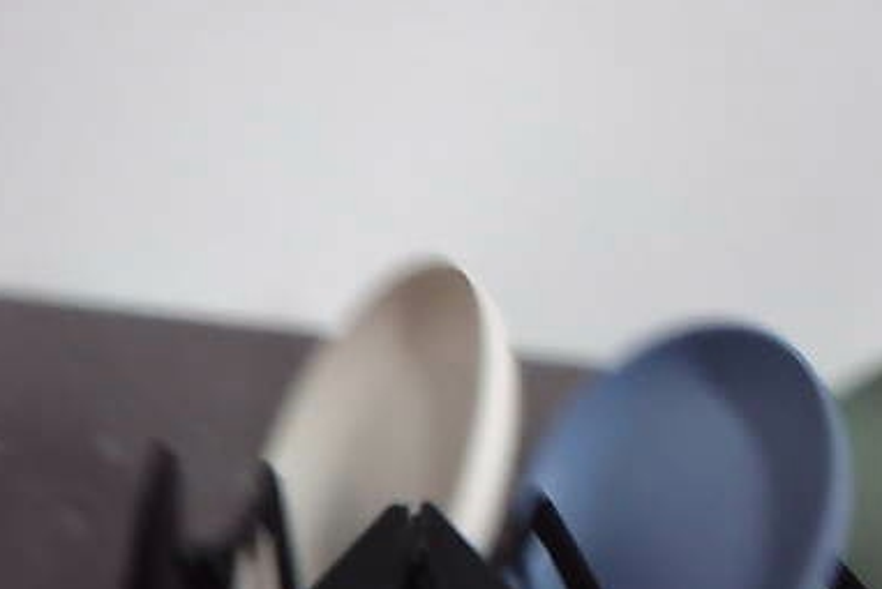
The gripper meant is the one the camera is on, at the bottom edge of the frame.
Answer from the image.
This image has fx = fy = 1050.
> Give me the side offset to the blue plate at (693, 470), measured from the fingertips. Use cm.
right 13.7
> How far must I push the gripper forward so the fingertips line up with the blue plate? Use cm. Digits only.
35.0
